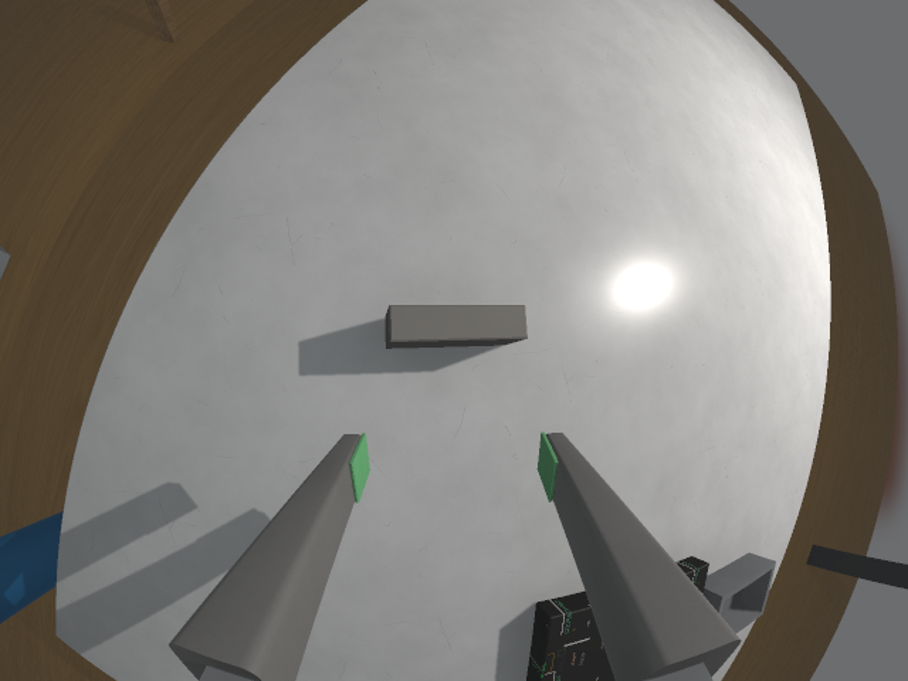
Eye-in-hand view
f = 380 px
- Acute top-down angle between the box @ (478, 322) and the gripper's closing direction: 3 degrees
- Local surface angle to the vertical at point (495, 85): 90 degrees
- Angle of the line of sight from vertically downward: 15 degrees
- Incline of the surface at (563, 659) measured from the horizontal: 0 degrees
